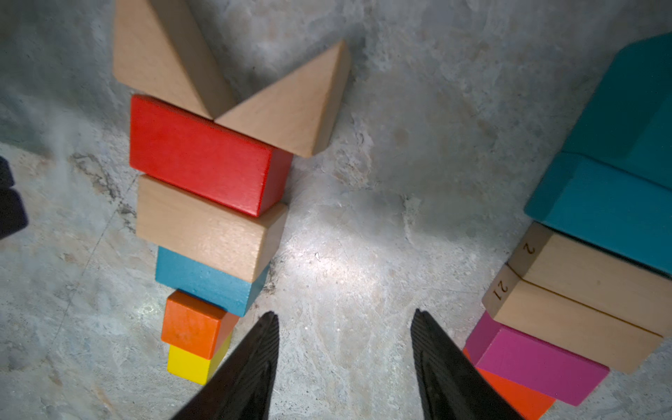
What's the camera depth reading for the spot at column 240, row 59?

It's roughly 0.110 metres from the lens.

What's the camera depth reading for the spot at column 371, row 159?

It's roughly 0.119 metres from the lens.

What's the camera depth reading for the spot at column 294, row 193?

It's roughly 0.127 metres from the lens.

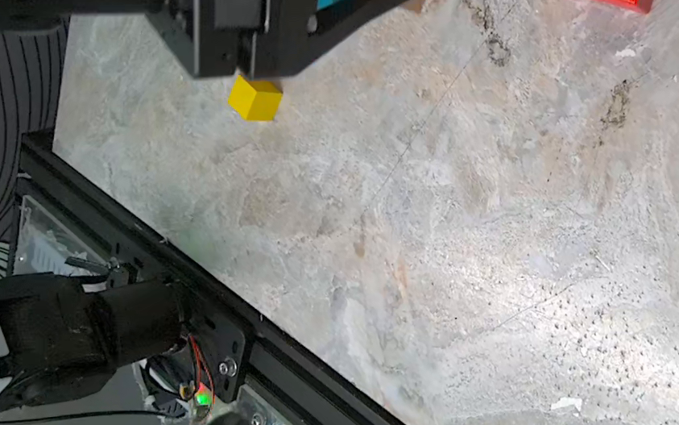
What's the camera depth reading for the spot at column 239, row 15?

It's roughly 0.215 metres from the lens.

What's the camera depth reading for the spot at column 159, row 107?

It's roughly 0.561 metres from the lens.

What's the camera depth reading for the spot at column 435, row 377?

It's roughly 0.379 metres from the lens.

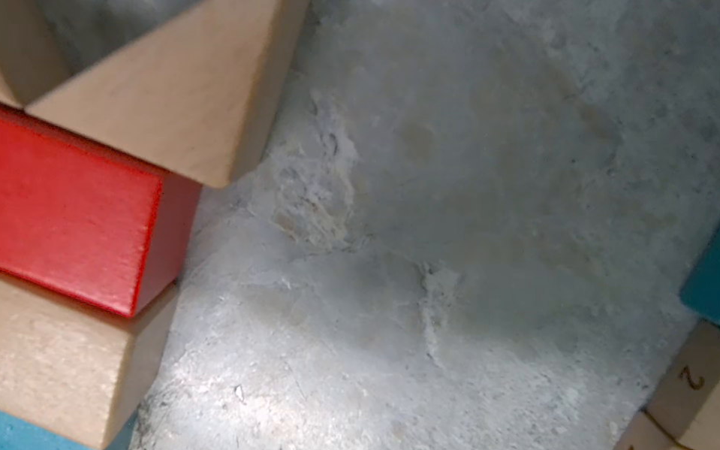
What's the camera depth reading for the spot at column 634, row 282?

It's roughly 0.130 metres from the lens.

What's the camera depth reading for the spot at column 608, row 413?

It's roughly 0.135 metres from the lens.

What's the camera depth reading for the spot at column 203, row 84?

It's roughly 0.092 metres from the lens.

